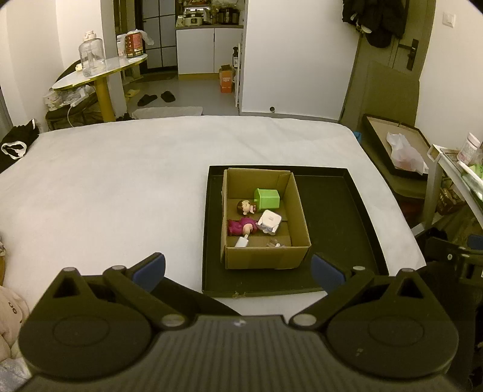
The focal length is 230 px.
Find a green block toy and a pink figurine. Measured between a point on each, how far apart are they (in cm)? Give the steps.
Green block toy: pixel (267, 199), depth ~ 48.0 cm
Pink figurine: pixel (244, 226), depth ~ 45.2 cm
Gap across the image ~ 7.5 cm
Depth gap = 48.0 - 45.2 = 2.8 cm
Distance = sqrt(gap across the image**2 + depth gap**2) = sqrt(7.5**2 + 2.8**2) = 8.0 cm
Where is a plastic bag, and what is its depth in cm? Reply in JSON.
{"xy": [404, 157], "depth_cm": 66.3}
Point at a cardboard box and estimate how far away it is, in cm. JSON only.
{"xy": [240, 183], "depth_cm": 50.0}
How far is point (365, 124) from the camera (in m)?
0.835
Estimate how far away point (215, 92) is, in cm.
217.8
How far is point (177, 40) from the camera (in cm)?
210.7
